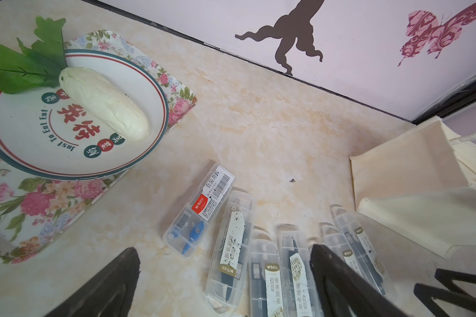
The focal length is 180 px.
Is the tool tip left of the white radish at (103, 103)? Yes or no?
no
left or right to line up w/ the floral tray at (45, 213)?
left
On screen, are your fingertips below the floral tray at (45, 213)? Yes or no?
yes
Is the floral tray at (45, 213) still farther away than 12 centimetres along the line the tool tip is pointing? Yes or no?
no
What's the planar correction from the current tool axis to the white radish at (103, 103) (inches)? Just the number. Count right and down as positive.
(-5.7, -1.6)
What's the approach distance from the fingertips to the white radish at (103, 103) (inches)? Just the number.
6.3
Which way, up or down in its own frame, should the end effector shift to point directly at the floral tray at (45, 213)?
down
